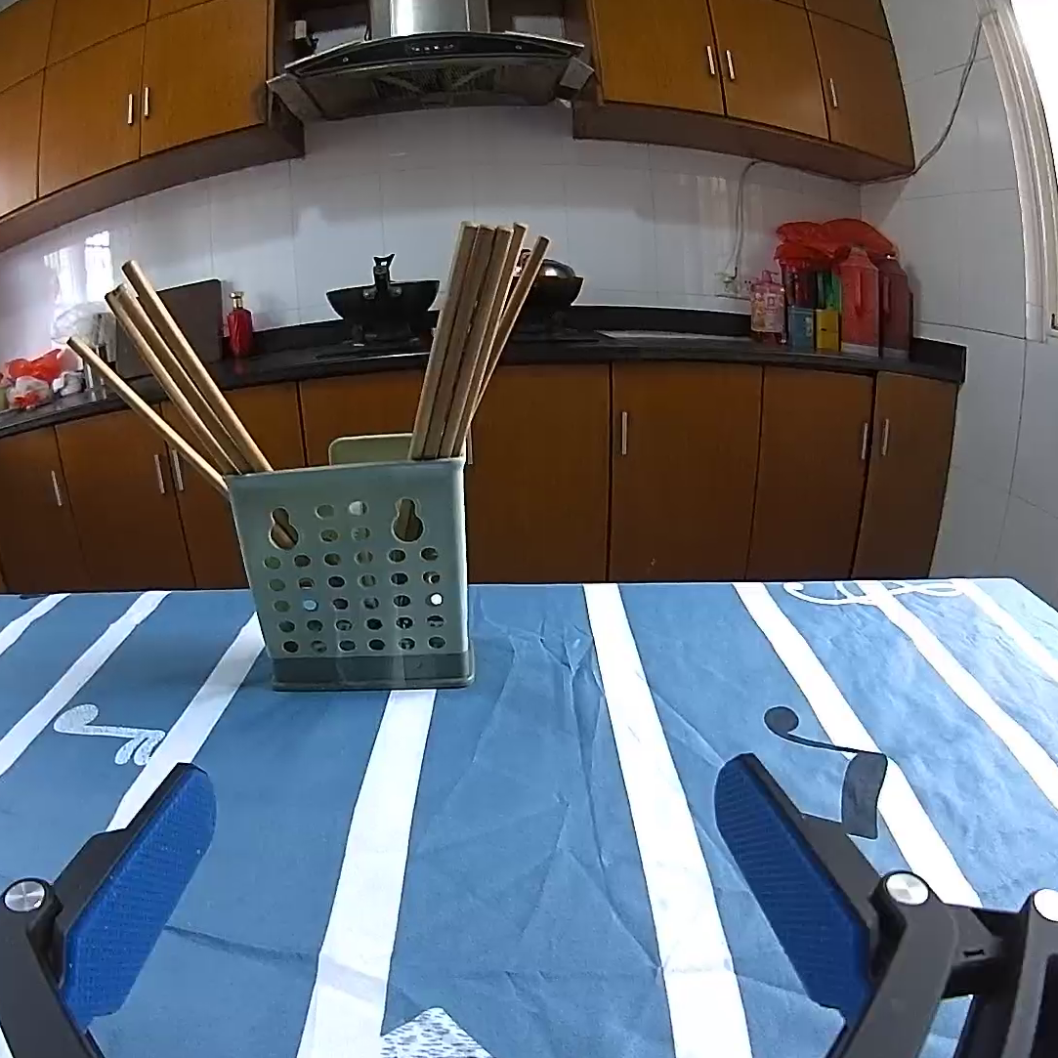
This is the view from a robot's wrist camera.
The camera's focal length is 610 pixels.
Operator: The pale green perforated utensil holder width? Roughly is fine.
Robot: 13 cm
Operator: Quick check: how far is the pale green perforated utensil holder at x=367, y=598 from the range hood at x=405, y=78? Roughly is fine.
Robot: 172 cm
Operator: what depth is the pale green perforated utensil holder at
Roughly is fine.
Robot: 35 cm
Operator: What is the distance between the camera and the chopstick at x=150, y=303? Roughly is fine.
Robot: 23 cm
